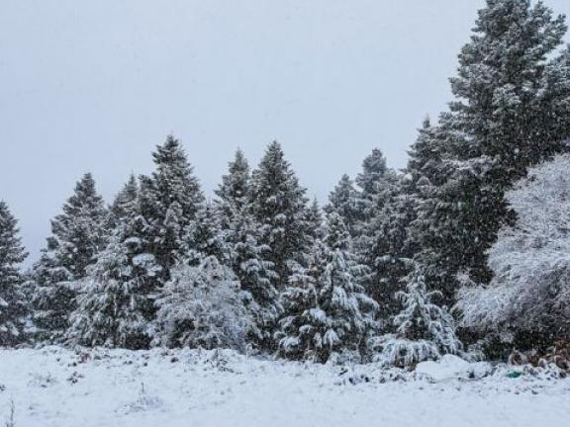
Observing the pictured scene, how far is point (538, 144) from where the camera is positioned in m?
18.6

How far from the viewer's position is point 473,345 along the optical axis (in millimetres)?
17597

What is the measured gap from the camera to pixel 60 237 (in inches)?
1405

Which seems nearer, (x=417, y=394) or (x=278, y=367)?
(x=417, y=394)

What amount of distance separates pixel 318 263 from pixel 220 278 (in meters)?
4.72

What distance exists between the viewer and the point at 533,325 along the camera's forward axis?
14.4m

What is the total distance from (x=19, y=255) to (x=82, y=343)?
58.1ft

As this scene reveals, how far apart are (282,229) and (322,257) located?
22.5ft

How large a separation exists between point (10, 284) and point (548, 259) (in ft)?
124

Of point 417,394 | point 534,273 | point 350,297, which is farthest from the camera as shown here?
point 350,297

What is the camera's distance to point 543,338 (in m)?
15.4

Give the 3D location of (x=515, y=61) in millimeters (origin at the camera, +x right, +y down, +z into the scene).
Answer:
(10020, -6610, 19028)

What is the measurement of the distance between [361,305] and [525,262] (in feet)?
35.8

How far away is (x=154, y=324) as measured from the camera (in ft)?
71.3

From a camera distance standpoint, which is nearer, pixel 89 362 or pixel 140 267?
pixel 89 362

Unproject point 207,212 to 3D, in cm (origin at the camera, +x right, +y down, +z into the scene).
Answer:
(-401, -7, 2321)

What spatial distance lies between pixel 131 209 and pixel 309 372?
14.9m

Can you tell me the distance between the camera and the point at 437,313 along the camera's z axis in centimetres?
1691

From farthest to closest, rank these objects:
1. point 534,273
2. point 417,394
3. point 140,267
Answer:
point 140,267 → point 534,273 → point 417,394

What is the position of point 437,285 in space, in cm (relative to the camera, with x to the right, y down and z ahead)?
(695, 326, 1998)

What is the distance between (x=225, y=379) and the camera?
485 inches

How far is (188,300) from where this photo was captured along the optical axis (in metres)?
19.1

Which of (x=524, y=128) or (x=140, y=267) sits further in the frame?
(x=140, y=267)
